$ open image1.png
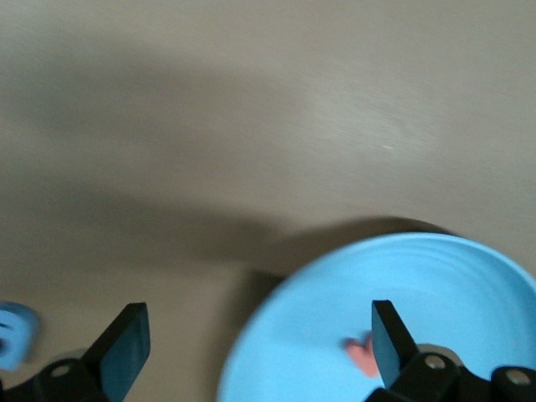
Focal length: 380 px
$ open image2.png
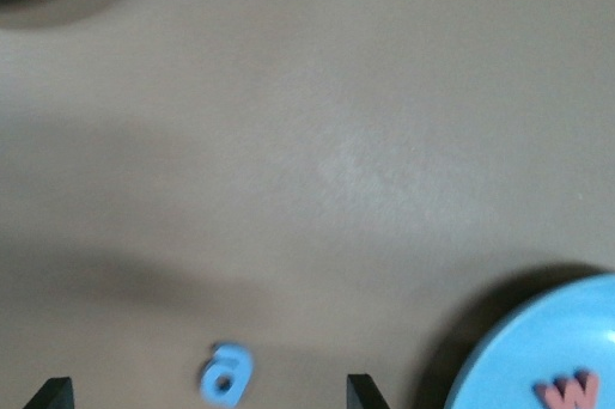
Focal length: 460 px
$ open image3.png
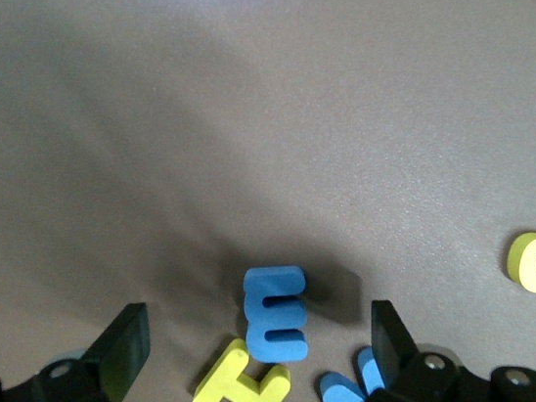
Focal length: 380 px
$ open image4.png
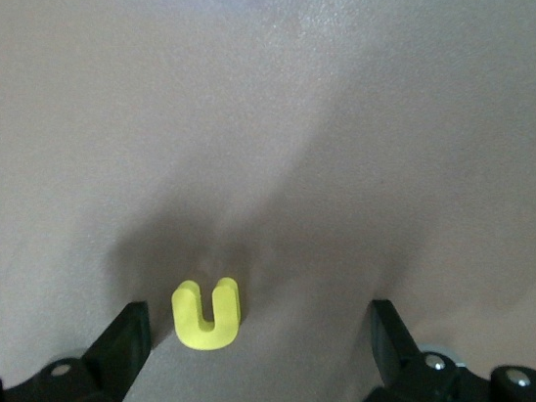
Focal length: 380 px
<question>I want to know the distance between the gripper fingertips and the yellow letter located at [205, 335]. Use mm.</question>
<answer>32 mm</answer>
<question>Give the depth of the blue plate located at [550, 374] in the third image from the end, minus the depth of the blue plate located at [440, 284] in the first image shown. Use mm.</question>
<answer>57 mm</answer>
